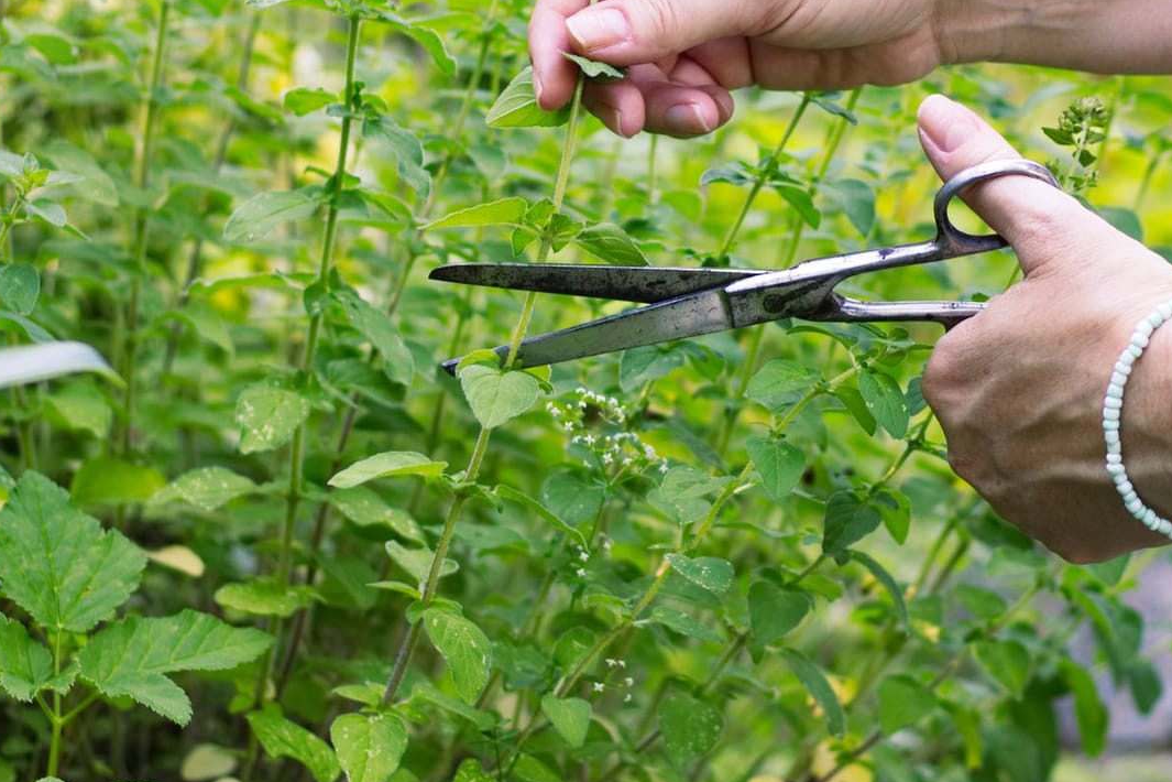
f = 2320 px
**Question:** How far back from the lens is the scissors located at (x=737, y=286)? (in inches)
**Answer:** The scissors located at (x=737, y=286) sits about 24.0 in away.

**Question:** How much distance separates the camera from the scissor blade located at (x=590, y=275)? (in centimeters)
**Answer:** Looks like 60.8 cm.

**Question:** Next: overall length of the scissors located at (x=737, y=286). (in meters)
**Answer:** Best guess, 0.169 m.

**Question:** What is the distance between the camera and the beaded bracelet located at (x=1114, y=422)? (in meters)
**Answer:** Somewhere near 0.594 m.

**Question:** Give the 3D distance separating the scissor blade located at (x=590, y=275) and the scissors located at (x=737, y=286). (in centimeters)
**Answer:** I'd say 3.9 cm.

